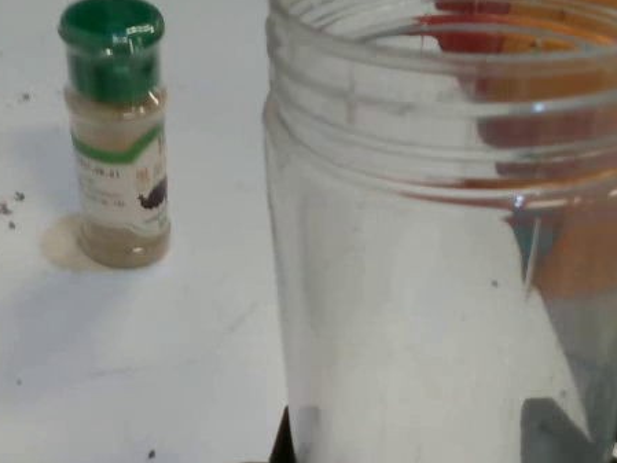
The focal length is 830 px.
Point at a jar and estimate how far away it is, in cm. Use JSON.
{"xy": [111, 32], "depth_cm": 28.3}
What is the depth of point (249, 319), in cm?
33.1
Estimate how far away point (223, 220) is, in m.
0.374
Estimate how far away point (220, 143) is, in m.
0.416
